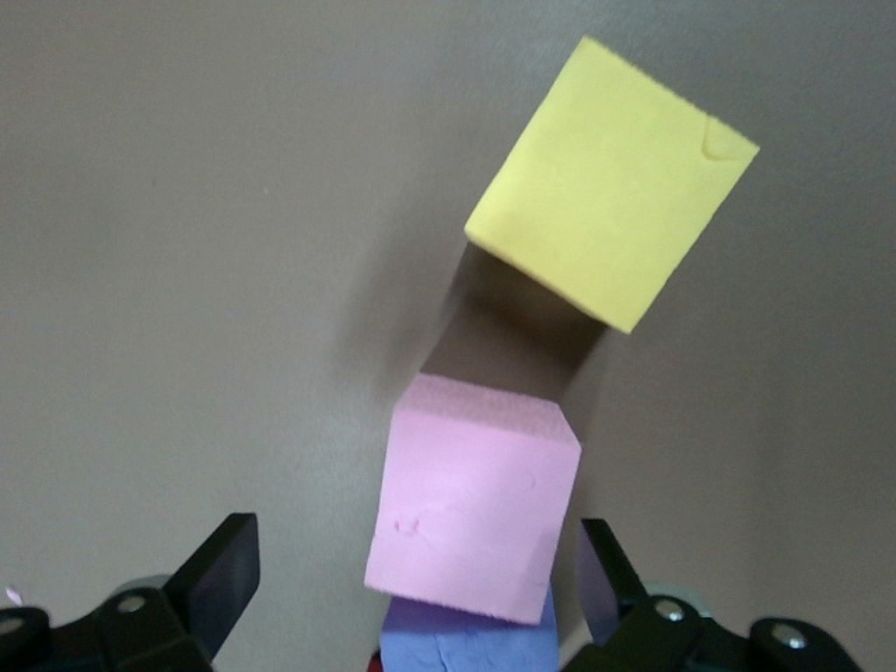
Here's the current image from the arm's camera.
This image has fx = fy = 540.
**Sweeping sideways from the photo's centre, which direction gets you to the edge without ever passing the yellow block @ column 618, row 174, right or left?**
left

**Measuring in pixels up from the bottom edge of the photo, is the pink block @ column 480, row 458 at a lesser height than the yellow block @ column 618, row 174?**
yes

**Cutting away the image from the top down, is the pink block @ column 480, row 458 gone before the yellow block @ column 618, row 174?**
no

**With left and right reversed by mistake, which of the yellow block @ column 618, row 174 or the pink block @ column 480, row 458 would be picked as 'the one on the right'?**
the pink block

